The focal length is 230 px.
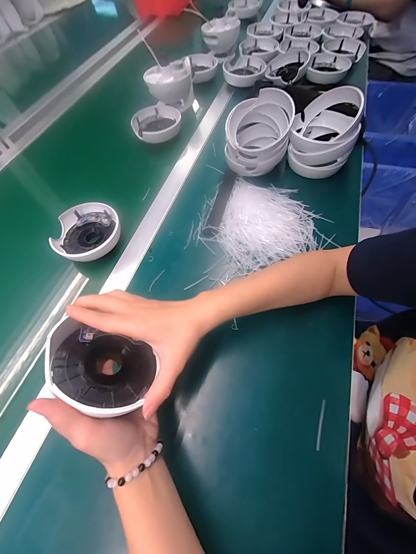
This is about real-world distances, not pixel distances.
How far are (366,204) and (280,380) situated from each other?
78.6 cm

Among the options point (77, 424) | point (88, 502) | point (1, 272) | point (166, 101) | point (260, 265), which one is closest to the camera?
point (77, 424)

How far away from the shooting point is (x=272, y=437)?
273 mm

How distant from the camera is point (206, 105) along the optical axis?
724mm

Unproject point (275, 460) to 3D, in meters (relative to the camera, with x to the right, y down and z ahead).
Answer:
(0.077, 0.211, 0.262)

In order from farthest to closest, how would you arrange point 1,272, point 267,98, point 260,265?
point 1,272
point 267,98
point 260,265

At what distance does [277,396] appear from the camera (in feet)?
0.967

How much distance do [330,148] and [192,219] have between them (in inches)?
10.89

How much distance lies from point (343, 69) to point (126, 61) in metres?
0.567

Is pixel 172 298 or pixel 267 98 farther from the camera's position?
pixel 267 98

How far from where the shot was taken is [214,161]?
1.702ft

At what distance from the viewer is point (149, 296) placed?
36.9 centimetres

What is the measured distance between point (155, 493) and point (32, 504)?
0.588 feet

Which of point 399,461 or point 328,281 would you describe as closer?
point 399,461

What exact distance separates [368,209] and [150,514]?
0.989 metres

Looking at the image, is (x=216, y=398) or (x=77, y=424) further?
(x=216, y=398)

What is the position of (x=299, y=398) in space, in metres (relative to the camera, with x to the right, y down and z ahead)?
(0.117, 0.156, 0.292)

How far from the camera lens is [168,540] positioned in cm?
18.1

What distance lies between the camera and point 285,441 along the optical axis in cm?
27.1

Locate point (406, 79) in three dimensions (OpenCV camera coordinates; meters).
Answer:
(0.810, -0.808, 0.937)

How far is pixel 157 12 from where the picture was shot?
1.063m

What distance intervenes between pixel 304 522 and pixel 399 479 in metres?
0.109

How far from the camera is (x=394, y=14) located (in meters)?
0.790
